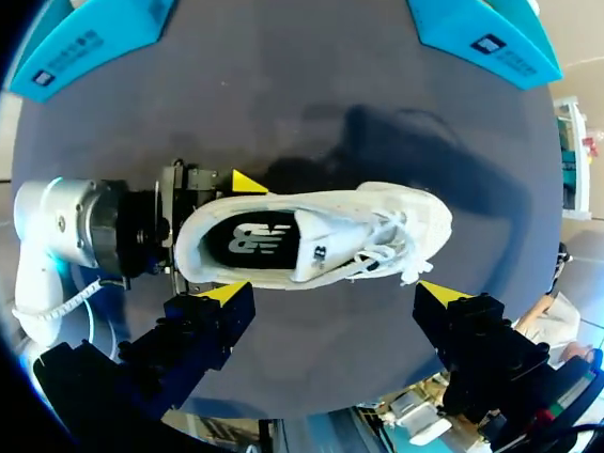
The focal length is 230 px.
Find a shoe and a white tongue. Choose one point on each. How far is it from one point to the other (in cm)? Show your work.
Shoe: at (380, 229), depth ≈ 18.0 cm
White tongue: at (330, 239), depth ≈ 16.1 cm
Difference in the image plane ≈ 4.0 cm
Depth difference = 18.0 - 16.1 = 1.9 cm
Distance = √(difference in the image plane² + depth difference²) = √(4.0² + 1.9²) = 4.4 cm
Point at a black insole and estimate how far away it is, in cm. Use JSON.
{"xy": [261, 239], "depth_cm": 20.6}
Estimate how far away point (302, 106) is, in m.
0.25
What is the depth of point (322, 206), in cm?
15.7
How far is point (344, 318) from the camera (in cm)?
27.9
